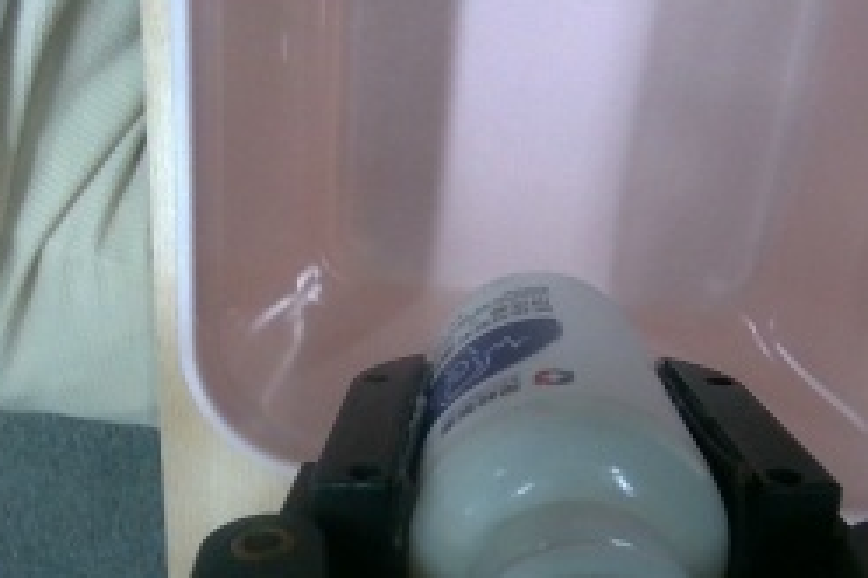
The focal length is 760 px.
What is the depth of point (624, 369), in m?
0.086
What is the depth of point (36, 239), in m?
0.281
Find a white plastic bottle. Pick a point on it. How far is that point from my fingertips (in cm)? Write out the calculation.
Where the fingertips would meet: at (524, 432), depth ~ 11.2 cm
White plastic bottle: at (572, 520), depth ~ 6.9 cm
Forward = object depth - fingertip depth = 6.9 - 11.2 = -4.3 cm
Right of the fingertips ~ 0.1 cm
Down from the fingertips ~ 0.5 cm
Total distance = sqrt(forward**2 + right**2 + down**2) = sqrt((-4.3)**2 + 0.1**2 + 0.5**2) = 4.3 cm
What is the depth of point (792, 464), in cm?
7.8
